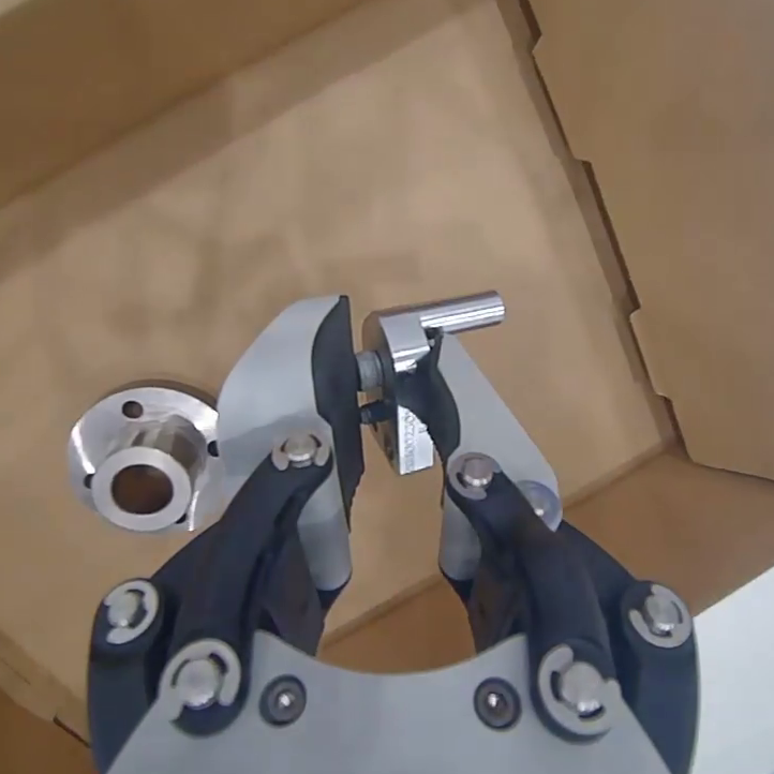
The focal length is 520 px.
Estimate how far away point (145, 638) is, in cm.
7.0
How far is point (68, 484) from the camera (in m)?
0.179
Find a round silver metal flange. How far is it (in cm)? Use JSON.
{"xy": [143, 461], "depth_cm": 16.3}
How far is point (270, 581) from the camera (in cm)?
8.0
